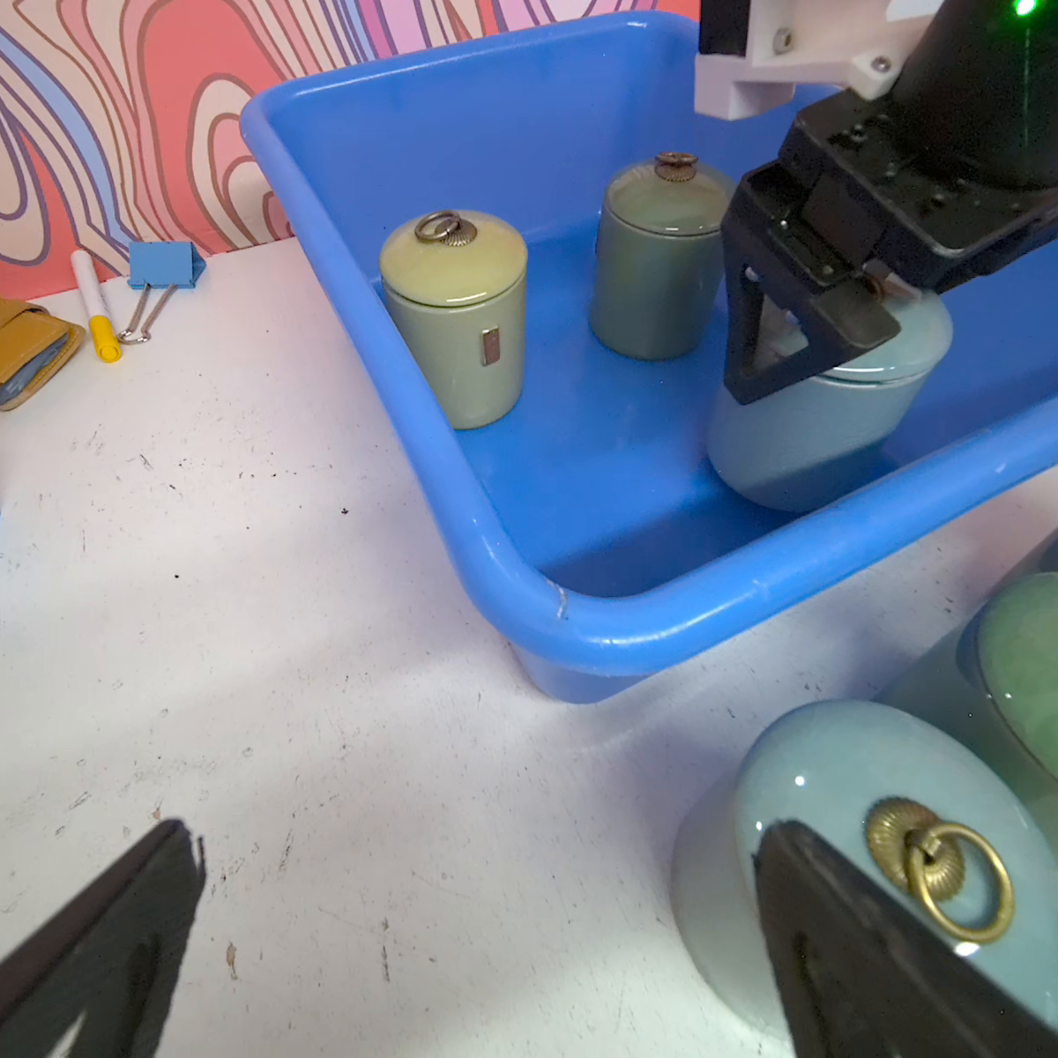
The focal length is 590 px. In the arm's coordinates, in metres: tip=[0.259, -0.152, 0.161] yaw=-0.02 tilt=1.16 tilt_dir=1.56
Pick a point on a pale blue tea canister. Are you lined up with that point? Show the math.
Pale blue tea canister: pixel (817, 440)
Going straight down, the gripper lands at: (488, 960)
Gap right in the picture ≈ 0.150 m
Gap up in the picture ≈ 0.168 m
Picture right, in the arm's axes = (cos(yaw), sin(yaw)) = (cos(-0.02), sin(-0.02)) = (1.000, -0.020)
Picture up, in the arm's axes = (-sin(yaw), cos(yaw)) = (0.020, 1.000)
Move = gap right · picture right + gap up · picture up = 0.150 · (1.000, -0.020) + 0.168 · (0.020, 1.000) = (0.153, 0.165) m
Goal = tip + move = (0.259, -0.152) + (0.153, 0.165) = (0.412, 0.013) m
Length of the move = √(0.153² + 0.165²) = 0.225 m
Lined up (within 0.02 m)? 0.225 ≥ 0.02, so no
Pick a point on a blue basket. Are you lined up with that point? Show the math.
Blue basket: pixel (542, 595)
Going straight down, the gripper lands at: (488, 960)
Gap right in the picture ≈ 0.017 m
Gap up in the picture ≈ 0.060 m
Picture right, in the arm's axes = (cos(yaw), sin(yaw)) = (cos(-0.02), sin(-0.02)) = (1.000, -0.020)
Picture up, in the arm's axes = (-sin(yaw), cos(yaw)) = (0.020, 1.000)
Move = gap right · picture right + gap up · picture up = 0.017 · (1.000, -0.020) + 0.060 · (0.020, 1.000) = (0.018, 0.060) m
Goal = tip + move = (0.259, -0.152) + (0.018, 0.060) = (0.277, -0.092) m
Length of the move = √(0.018² + 0.060²) = 0.063 m
Lined up (within 0.02 m)? 0.063 ≥ 0.02, so no
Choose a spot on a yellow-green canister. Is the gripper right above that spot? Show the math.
Yellow-green canister: pixel (456, 311)
Going straight down, the gripper lands at: (488, 960)
Gap right in the picture ≈ -0.009 m
Gap up in the picture ≈ 0.242 m
Picture right, in the arm's axes = (cos(yaw), sin(yaw)) = (cos(-0.02), sin(-0.02)) = (1.000, -0.020)
Picture up, in the arm's axes = (-sin(yaw), cos(yaw)) = (0.020, 1.000)
Move = gap right · picture right + gap up · picture up = -0.009 · (1.000, -0.020) + 0.242 · (0.020, 1.000) = (-0.004, 0.242) m
Goal = tip + move = (0.259, -0.152) + (-0.004, 0.242) = (0.255, 0.090) m
Length of the move = √((-0.004)² + 0.242²) = 0.242 m
Lined up (within 0.02 m)? 0.242 ≥ 0.02, so no
